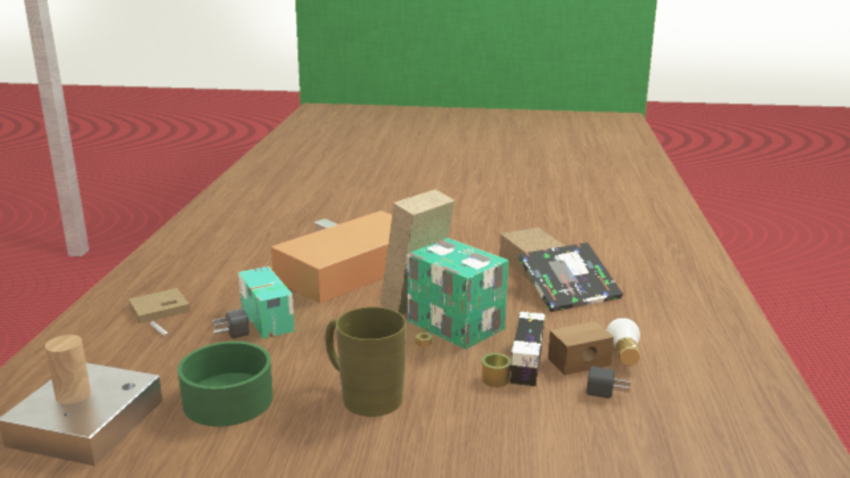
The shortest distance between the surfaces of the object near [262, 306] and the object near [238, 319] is 1.2 cm.
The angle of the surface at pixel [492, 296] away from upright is 0 deg.
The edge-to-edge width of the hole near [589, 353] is 2.0 cm.
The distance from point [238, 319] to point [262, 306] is 3.7 cm.
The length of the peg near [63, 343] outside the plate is 6.3 cm.
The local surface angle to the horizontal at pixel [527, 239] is 0 deg.
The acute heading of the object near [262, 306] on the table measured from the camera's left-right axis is 62 deg.
